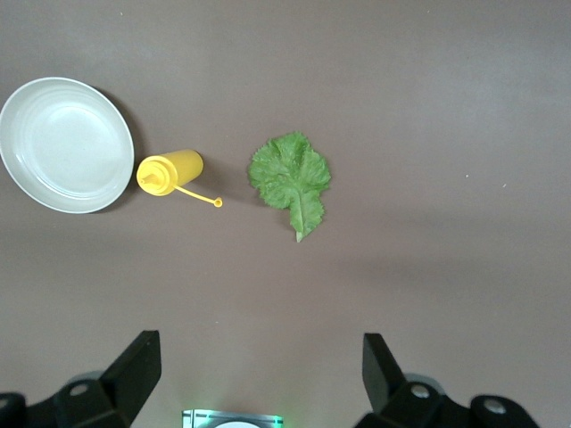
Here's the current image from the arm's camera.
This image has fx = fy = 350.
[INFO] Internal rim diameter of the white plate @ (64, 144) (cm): 19 cm
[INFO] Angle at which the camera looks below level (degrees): 75 deg
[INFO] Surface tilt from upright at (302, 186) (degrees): 86 deg
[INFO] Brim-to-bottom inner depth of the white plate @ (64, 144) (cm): 2 cm
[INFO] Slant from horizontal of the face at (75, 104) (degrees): 14 deg
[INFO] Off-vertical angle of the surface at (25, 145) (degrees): 68 deg
